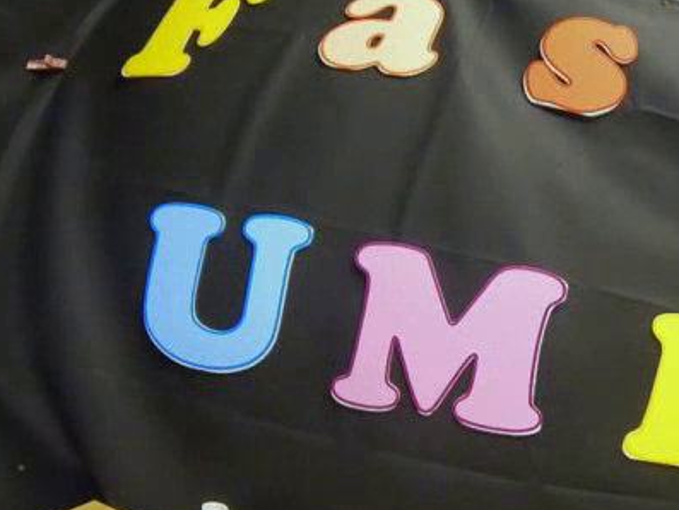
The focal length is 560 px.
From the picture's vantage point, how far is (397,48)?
109.9 cm

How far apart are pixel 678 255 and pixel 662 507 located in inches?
21.41

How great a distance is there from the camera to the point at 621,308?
0.864m

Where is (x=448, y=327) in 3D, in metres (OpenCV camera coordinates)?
(0.190, 0.143, 0.934)

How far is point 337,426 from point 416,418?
0.147 metres

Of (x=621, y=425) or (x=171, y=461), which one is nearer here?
(x=621, y=425)

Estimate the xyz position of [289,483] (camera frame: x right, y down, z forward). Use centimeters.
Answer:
(-12.6, 45.6, 95.8)

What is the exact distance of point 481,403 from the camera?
0.891 m

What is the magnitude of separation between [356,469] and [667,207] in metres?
0.799

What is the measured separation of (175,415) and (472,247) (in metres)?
0.680

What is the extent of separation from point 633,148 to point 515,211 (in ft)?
0.919

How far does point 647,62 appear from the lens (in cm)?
99.5

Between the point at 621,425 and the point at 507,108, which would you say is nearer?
the point at 621,425

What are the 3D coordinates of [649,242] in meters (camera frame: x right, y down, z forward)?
(0.552, -0.038, 0.882)

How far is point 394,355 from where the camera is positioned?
0.955 m

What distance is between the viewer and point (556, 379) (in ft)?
2.843

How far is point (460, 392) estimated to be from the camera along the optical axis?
2.977 feet

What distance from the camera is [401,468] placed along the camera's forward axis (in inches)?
35.78

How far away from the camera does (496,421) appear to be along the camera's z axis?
878 millimetres

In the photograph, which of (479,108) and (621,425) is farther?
(479,108)

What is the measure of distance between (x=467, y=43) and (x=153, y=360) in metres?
0.936
